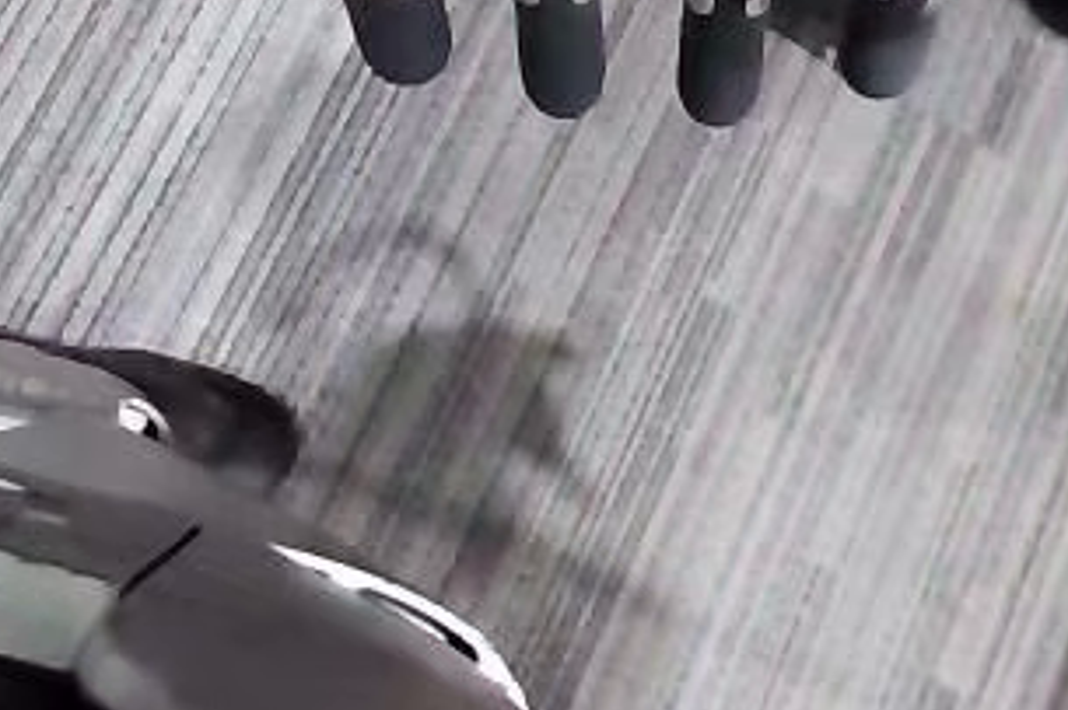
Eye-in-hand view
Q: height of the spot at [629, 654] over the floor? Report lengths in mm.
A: It's 0 mm up.
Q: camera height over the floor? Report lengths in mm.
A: The camera is at 602 mm.
